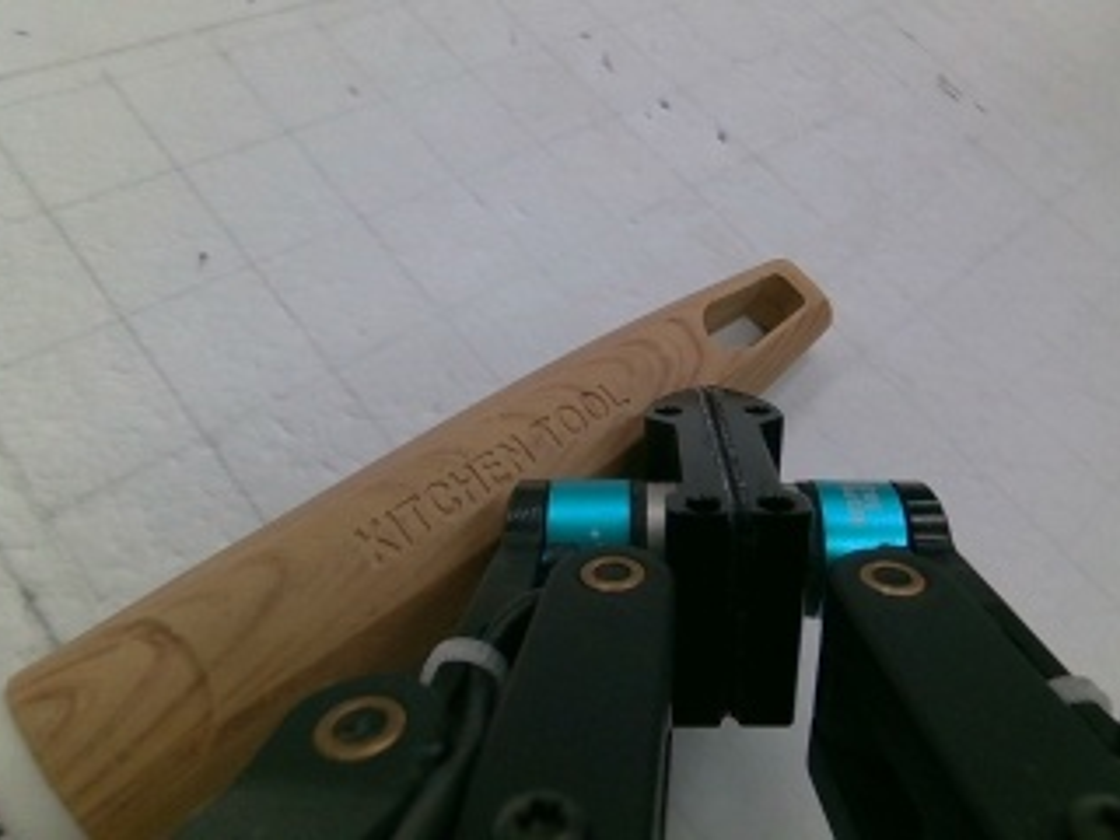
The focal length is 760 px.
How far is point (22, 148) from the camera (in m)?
0.121
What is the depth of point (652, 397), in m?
0.102
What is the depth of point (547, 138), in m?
0.152
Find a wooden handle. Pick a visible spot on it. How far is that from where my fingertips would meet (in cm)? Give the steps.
Where the fingertips would meet: at (698, 470), depth ≈ 11.4 cm
Wooden handle: at (320, 603), depth ≈ 7.6 cm
Forward = object depth − fingertip depth = 7.6 − 11.4 = -3.8 cm
Right of the fingertips ≈ -4.1 cm
Down from the fingertips ≈ 1.1 cm
Distance = √(forward² + right² + down²) = √((-3.8)² + (-4.1)² + 1.1²) = 5.7 cm
